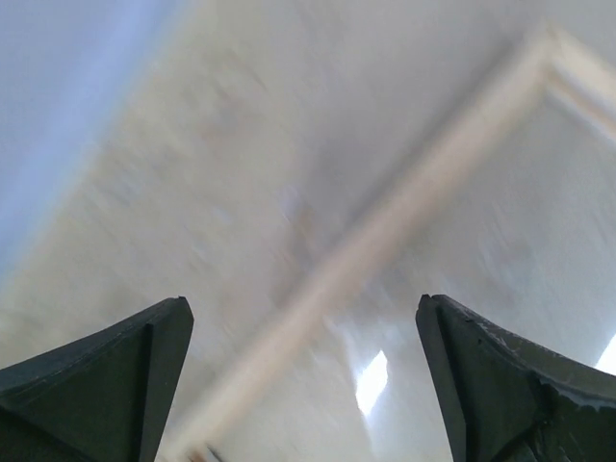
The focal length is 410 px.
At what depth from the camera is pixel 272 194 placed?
0.266 m

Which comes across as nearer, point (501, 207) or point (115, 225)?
point (501, 207)

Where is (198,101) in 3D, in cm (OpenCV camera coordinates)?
(-7.3, -8.7, 28.3)

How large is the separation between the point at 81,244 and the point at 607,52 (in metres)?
0.354

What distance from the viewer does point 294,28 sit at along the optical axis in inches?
10.41

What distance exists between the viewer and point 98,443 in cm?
9.1

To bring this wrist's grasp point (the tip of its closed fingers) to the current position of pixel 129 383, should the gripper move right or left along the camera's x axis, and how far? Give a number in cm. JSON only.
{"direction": "left", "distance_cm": 4.4}

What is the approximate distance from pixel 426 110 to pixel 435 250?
0.273 ft

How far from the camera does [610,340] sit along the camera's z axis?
0.694 ft

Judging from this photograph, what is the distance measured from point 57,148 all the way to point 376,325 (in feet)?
0.826

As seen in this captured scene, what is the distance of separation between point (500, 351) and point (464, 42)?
8.17 inches

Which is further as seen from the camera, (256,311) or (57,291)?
(57,291)

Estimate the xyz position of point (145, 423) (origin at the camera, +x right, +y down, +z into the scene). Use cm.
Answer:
(-4.4, 5.2, 11.3)

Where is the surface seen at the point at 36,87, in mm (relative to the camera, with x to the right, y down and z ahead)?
(-167, -88, 261)

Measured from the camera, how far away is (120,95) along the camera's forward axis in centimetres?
30.0

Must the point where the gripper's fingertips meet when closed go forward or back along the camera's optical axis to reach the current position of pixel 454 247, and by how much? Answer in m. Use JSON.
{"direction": "forward", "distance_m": 0.086}

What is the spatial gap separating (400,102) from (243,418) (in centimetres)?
21.8

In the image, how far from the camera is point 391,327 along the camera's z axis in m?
0.241

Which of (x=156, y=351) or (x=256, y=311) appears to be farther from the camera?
(x=256, y=311)

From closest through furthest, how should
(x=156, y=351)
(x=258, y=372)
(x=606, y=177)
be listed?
(x=156, y=351) → (x=606, y=177) → (x=258, y=372)

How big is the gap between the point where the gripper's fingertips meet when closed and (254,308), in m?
0.123

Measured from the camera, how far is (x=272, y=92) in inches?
10.59

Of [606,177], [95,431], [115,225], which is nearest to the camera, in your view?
[95,431]

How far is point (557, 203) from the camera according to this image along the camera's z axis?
221 millimetres

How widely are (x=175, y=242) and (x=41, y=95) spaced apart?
123 mm

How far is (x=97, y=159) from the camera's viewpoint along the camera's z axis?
0.301m

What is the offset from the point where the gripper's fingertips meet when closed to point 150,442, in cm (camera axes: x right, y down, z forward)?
(-4.4, 3.3, -3.2)
